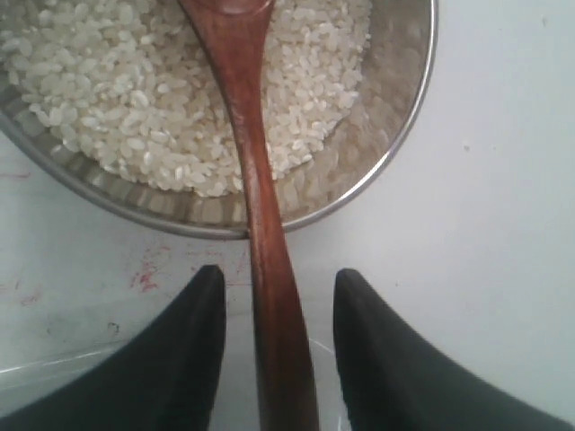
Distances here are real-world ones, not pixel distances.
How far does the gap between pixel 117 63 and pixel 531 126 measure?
279mm

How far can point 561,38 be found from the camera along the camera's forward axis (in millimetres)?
323

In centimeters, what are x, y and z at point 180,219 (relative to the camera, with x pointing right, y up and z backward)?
(-2.9, -0.7, -12.3)

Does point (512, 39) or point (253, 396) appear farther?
point (512, 39)

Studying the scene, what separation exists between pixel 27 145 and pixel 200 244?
10.0 centimetres

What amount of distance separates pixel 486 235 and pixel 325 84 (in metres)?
0.172

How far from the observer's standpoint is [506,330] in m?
0.292

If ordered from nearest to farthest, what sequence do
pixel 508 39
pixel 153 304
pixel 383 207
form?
pixel 153 304 → pixel 383 207 → pixel 508 39

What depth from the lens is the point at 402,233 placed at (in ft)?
0.818

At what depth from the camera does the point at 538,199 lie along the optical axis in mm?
309

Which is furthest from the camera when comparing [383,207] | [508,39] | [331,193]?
[508,39]

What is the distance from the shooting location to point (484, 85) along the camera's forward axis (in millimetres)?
282

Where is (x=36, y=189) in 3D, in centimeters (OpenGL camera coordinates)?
(-9.1, 0.2, -16.3)

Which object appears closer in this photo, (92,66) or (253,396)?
(92,66)

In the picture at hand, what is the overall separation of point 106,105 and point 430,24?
4.62 inches

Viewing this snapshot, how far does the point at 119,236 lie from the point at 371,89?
115 mm

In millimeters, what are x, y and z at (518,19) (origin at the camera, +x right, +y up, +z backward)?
(155, 117, -299)

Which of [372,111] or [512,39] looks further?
[512,39]

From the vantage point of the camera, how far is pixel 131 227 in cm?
17.8

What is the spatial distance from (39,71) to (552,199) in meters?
0.324

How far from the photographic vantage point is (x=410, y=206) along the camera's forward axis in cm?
25.2

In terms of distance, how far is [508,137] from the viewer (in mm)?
294

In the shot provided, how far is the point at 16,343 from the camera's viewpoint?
6.27 inches
